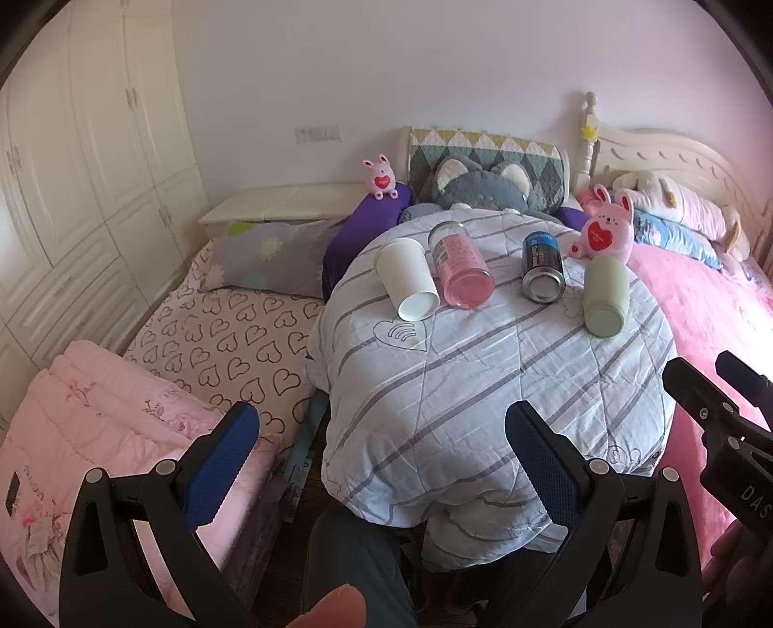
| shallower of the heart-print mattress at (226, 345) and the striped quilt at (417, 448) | the striped quilt |
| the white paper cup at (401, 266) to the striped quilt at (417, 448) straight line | 0.209 meters |
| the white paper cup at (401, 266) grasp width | 0.058 meters |
